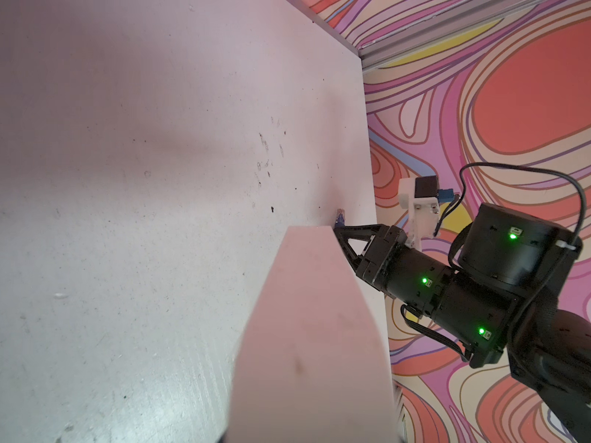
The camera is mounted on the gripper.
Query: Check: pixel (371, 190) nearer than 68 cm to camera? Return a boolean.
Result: true
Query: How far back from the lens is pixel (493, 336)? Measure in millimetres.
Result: around 210 mm
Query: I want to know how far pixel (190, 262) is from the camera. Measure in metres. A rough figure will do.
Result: around 0.19 m
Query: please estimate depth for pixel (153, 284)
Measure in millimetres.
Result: around 171 mm
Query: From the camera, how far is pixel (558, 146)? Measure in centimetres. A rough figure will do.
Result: around 37 cm
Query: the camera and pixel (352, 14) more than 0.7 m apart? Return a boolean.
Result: false
